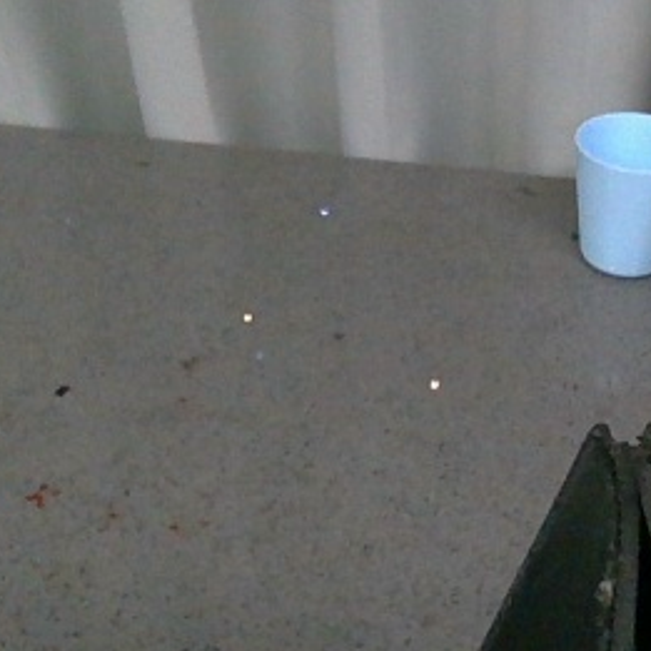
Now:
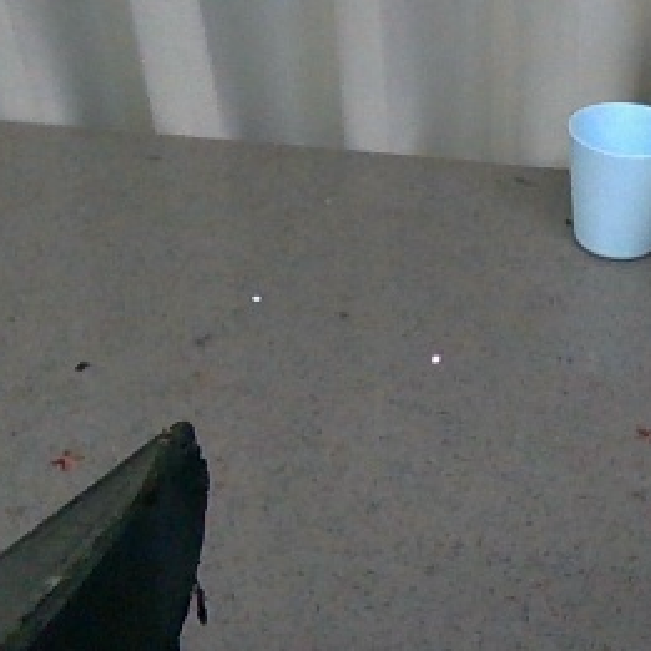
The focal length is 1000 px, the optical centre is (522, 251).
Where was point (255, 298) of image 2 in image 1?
[246, 316]
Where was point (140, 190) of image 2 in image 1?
[129, 199]
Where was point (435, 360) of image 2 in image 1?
[433, 386]
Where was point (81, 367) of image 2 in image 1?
[61, 392]
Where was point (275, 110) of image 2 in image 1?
[270, 115]
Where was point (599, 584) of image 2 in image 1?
hidden
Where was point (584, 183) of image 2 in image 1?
[591, 197]
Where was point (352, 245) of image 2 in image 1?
[349, 260]
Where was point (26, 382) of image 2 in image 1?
[3, 408]
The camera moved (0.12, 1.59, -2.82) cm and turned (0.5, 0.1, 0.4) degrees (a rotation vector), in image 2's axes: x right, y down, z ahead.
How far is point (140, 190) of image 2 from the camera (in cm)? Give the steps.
Match in image 1: (129, 199)
Lens distortion: small
Corrected for the turn = (129, 199) rotated by (-0.5, -0.1, -0.4) degrees = (127, 210)
Shift in y = 210 - 190 = 20 px
Pixels from centre = 210 - 251 = -41 px
Depth = (focal length · move down - pixels from centre · move ahead) / shift = (1000 · 1.59 - (-41) · (-2.82)) / 20 = (1590 - 115.62) / 20 = 1474.38 / 20 = 73.7 cm
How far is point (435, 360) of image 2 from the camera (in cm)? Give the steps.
Match in image 1: (433, 386)
Lens distortion: small
Corrected for the turn = (433, 386) rotated by (-0.5, -0.1, -0.4) degrees = (432, 396)
Shift in y = 396 - 360 = 36 px
Pixels from centre = 396 - 251 = 145 px
Depth = (focal length · move down - pixels from centre · move ahead) / shift = (1000 · 1.59 - 145 · (-2.82)) / 36 = (1590 - (-408.9)) / 36 = 1998.9 / 36 = 55.5 cm
